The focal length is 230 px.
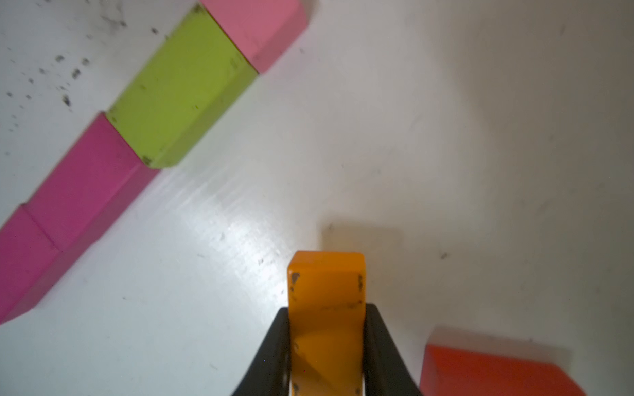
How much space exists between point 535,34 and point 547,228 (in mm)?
78

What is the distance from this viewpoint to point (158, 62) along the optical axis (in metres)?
0.096

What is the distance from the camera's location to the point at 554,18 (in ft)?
0.301

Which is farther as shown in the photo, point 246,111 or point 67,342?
point 67,342

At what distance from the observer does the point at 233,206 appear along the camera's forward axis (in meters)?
0.111

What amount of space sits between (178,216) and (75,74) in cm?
7.8

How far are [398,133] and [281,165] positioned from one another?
5.4 centimetres

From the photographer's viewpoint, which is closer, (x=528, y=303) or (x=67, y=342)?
(x=528, y=303)

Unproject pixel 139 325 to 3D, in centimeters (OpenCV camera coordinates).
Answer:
(-9.4, 6.3, 12.3)

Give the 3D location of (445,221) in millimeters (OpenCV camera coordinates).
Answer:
(59, 10, 104)

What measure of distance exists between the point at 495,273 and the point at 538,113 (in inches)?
2.72

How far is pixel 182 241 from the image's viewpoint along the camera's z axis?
11.5cm

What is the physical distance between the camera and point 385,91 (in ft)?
0.323

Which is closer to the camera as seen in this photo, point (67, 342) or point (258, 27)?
point (258, 27)

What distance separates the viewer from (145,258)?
118 mm

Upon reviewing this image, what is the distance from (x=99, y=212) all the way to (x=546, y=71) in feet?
0.670

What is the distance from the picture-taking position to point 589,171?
97 mm

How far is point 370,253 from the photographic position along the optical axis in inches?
4.30

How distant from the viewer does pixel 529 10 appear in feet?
0.302

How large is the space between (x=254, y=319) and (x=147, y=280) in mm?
58

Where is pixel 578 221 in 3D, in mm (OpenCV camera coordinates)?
(117, 10, 100)
